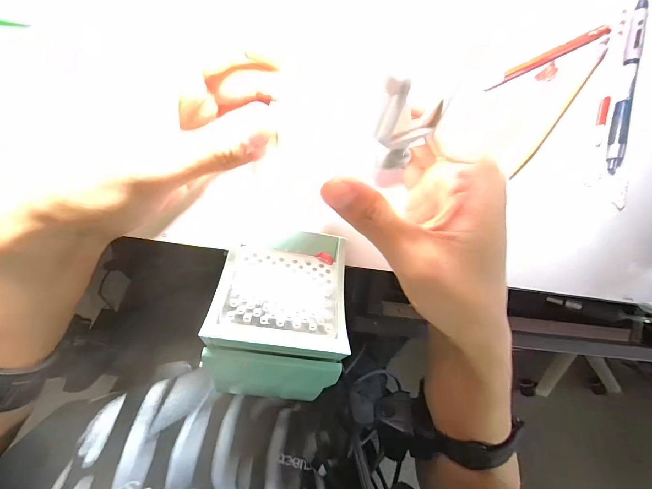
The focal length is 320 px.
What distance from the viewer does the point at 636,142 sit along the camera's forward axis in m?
0.36

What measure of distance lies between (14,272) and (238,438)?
221 millimetres

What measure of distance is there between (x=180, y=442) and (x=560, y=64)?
17.25 inches

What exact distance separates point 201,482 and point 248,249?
0.19 metres

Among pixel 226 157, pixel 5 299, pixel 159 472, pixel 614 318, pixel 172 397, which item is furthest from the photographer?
pixel 614 318

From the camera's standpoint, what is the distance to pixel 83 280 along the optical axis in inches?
7.96

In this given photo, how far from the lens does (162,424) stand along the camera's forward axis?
268 millimetres

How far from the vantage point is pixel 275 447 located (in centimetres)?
29.9

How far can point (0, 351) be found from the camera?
0.595 ft

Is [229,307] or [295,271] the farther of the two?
[295,271]

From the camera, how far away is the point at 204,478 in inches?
10.05

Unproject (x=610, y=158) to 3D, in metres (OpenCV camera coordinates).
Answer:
(0.231, -0.070, 0.263)

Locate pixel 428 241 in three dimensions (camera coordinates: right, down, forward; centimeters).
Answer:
(5.0, -0.1, 15.8)

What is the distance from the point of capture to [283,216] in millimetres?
233

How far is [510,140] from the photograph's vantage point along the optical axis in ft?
0.82

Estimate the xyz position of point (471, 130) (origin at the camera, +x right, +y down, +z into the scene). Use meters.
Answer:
(0.115, -0.090, 0.255)

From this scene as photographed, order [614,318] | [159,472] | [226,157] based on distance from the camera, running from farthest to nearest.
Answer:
1. [614,318]
2. [159,472]
3. [226,157]

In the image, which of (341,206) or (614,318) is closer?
(341,206)

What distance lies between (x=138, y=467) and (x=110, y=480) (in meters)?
0.02

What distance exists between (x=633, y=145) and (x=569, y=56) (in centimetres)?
18.1

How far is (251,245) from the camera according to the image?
217 millimetres

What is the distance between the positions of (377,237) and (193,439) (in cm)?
25.0

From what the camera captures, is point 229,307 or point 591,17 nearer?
point 229,307
